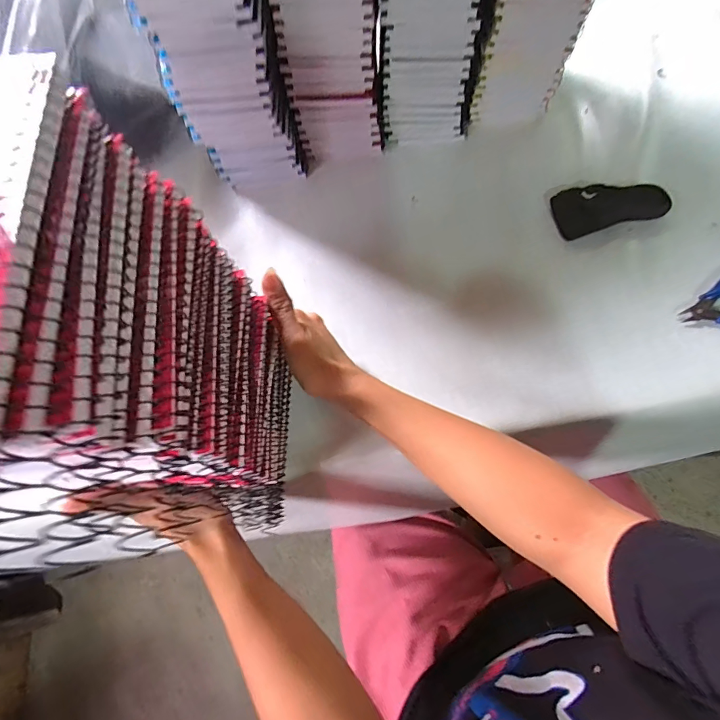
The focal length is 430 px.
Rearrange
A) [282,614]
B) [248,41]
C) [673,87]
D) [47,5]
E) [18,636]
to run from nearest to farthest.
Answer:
1. [282,614]
2. [248,41]
3. [47,5]
4. [673,87]
5. [18,636]

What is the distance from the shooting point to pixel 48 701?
38.71 inches

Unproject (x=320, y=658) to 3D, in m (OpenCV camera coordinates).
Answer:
(-0.027, 0.217, 0.304)

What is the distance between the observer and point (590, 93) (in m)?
0.509

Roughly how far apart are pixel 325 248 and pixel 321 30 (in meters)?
0.191

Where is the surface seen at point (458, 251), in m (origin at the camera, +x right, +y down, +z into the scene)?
(0.109, -0.117, 0.457)

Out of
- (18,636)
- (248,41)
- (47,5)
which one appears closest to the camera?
(248,41)

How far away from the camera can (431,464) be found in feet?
1.040

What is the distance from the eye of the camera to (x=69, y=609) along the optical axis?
41.17 inches

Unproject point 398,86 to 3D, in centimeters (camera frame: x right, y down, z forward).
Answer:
(4.3, -28.8, 45.6)

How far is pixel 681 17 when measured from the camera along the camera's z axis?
54.4 cm

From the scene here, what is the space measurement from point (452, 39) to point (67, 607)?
1357 mm

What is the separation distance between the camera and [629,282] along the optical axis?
416 mm

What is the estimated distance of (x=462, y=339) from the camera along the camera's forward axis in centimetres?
41.1

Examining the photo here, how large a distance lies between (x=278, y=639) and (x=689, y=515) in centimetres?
123.4

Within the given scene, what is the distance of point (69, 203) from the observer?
142 mm

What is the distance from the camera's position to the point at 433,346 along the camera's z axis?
0.410m

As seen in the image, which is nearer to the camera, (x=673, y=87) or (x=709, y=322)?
(x=709, y=322)

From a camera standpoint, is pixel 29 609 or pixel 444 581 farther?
pixel 29 609

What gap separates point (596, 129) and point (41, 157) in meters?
0.559

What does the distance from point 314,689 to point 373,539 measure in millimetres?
204

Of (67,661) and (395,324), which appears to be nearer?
(395,324)

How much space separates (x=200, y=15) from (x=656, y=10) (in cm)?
59.5
